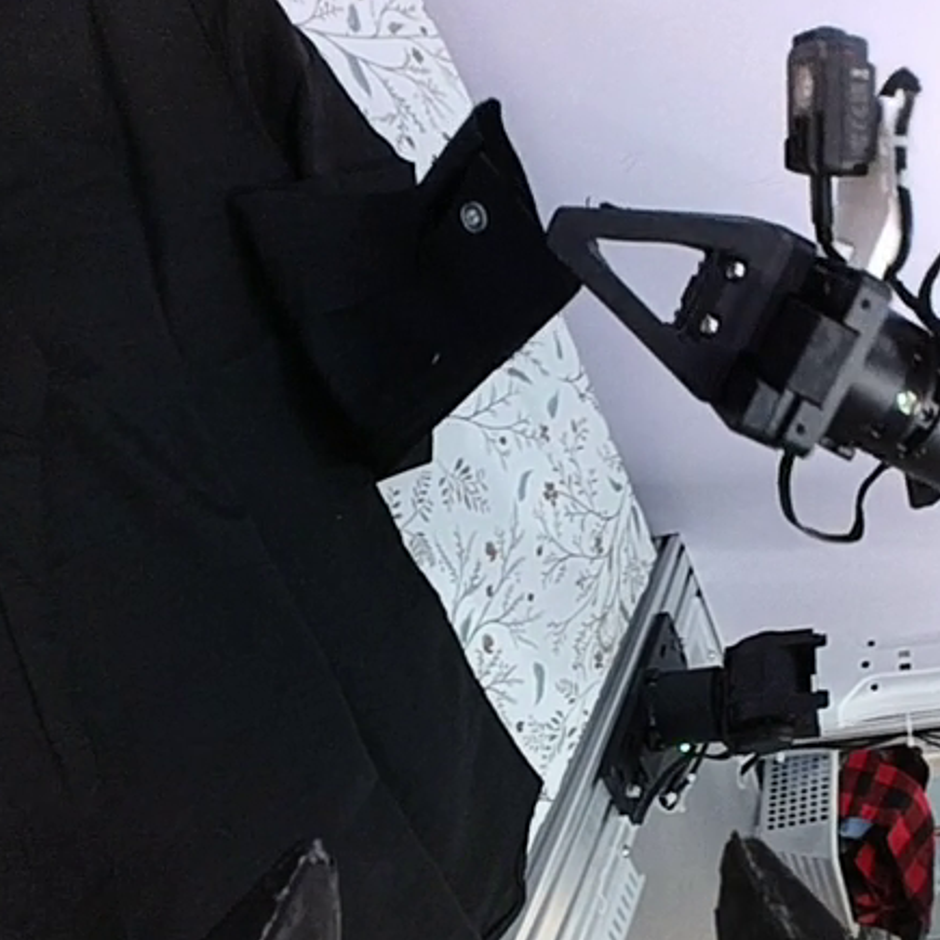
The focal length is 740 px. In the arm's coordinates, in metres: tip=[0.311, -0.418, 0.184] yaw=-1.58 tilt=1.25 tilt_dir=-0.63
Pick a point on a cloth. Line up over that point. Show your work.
Cloth: at (152, 653)
Spot straight below the gripper: (22, 799)
Offset right in the picture ≈ 0.040 m
Offset up in the picture ≈ 0.056 m
Picture right, in the arm's axes = (cos(yaw), sin(yaw)) = (cos(-1.58), sin(-1.58)) = (-0.009, -1.000)
Picture up, in the arm's axes = (-sin(yaw), cos(yaw)) = (1.000, -0.009)
Move = offset right × picture right + offset up × picture up = 0.040 × (-0.009, -1.000) + 0.056 × (1.000, -0.009) = (0.056, -0.041) m
Goal = tip + move = (0.311, -0.418) + (0.056, -0.041) = (0.367, -0.459) m
Distance to move = √(0.056² + (-0.041)²) = 0.069 m
Already lined up (within 0.02 m)? 0.069 ≥ 0.02, so no
